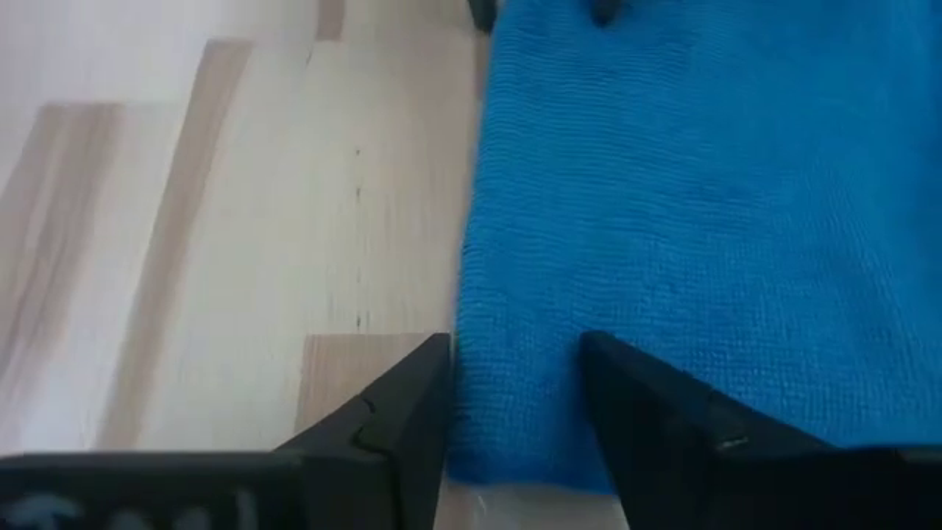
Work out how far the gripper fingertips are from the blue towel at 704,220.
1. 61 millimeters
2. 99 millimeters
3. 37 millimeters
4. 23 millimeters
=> 1
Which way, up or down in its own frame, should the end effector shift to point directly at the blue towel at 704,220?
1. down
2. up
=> 2
